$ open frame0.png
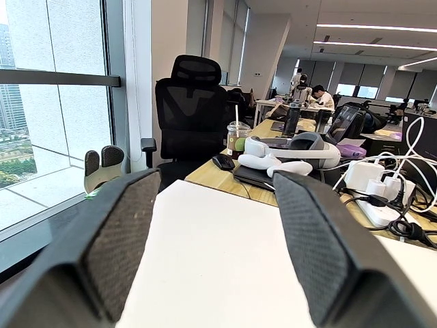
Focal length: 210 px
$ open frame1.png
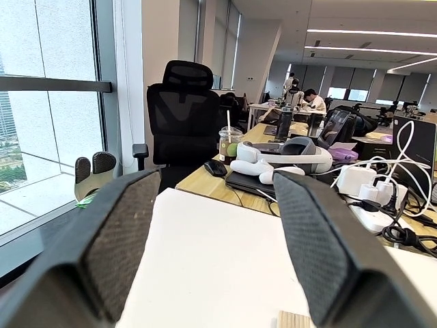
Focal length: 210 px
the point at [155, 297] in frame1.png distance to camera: 273 millimeters
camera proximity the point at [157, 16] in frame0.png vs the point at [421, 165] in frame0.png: the point at [421, 165] in frame0.png
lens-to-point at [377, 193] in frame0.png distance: 532 millimeters
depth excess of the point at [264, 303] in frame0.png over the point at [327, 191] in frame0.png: 200 millimeters
